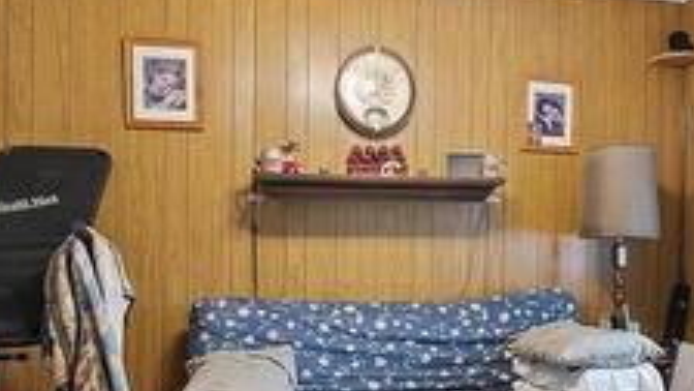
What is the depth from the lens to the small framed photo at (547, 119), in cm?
372.1
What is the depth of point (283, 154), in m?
3.14
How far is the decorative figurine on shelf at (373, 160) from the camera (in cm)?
334.2
